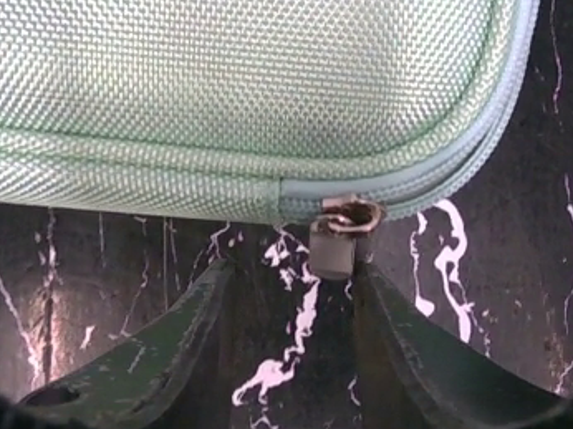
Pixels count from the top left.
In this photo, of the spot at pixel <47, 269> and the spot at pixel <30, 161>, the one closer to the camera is the spot at pixel <30, 161>.
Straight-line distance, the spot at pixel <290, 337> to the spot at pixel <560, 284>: 9.5 centimeters.
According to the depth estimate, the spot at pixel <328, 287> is 22.2 centimeters from the camera.
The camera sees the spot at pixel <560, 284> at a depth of 22.3 centimeters.
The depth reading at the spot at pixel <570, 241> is 22.3 centimeters.
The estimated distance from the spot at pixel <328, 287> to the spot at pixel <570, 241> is 8.6 centimeters.
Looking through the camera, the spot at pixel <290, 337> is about 22.2 centimeters away.
